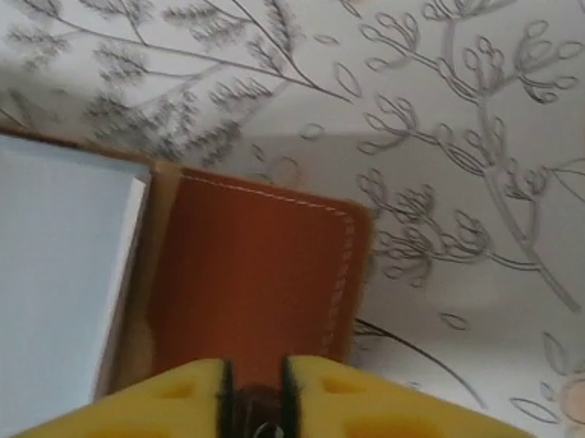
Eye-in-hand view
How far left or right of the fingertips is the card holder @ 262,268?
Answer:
right by 0.002 metres
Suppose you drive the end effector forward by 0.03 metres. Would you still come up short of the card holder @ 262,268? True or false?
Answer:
true
